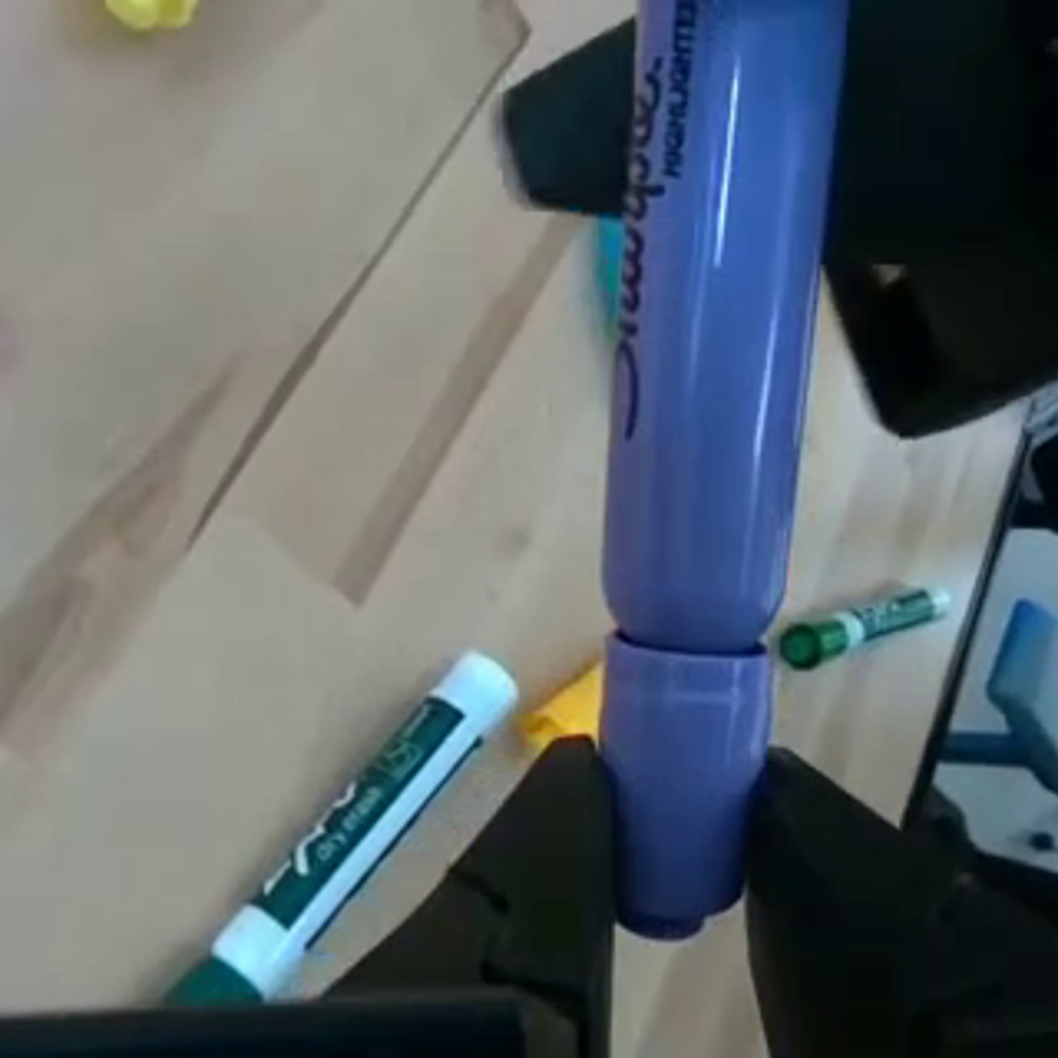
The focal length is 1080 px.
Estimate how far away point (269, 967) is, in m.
0.221
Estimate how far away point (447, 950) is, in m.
0.064
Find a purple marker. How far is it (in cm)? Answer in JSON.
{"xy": [738, 54], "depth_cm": 8.1}
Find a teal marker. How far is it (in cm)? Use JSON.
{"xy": [262, 943], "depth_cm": 22.1}
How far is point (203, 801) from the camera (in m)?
0.224
